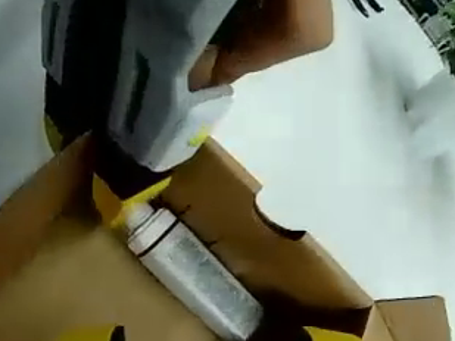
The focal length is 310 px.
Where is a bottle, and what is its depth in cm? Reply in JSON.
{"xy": [167, 247], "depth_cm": 16.3}
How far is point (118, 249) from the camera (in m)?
0.177
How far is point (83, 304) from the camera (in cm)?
15.8
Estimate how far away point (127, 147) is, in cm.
9.6
